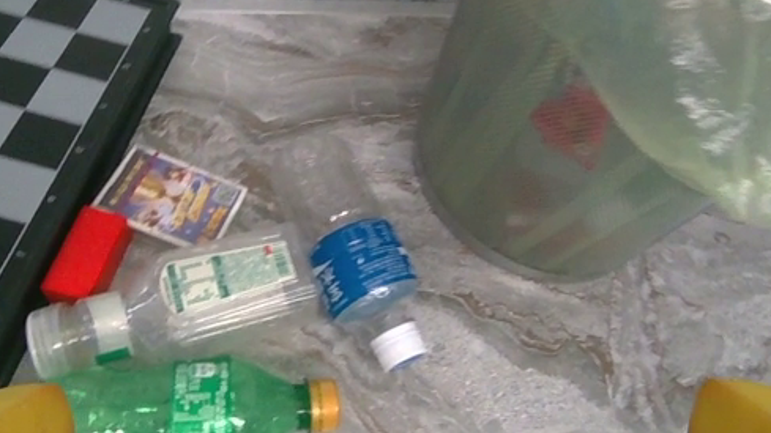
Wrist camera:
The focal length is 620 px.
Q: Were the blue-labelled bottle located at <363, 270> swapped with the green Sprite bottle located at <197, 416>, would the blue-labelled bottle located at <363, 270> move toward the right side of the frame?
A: no
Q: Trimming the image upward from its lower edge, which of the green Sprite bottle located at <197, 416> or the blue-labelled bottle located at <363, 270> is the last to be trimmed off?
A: the blue-labelled bottle
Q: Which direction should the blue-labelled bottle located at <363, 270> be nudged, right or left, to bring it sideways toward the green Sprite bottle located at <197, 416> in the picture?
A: left
